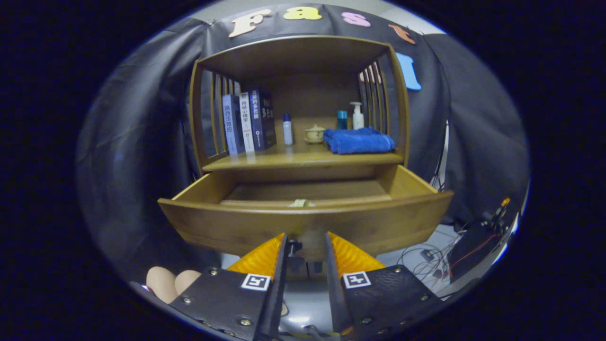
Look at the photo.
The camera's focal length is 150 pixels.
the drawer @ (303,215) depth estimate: 16 centimetres.
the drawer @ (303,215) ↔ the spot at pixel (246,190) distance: 37 centimetres.
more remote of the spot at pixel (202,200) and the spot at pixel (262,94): The spot at pixel (262,94).
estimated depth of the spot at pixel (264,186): 49 centimetres.
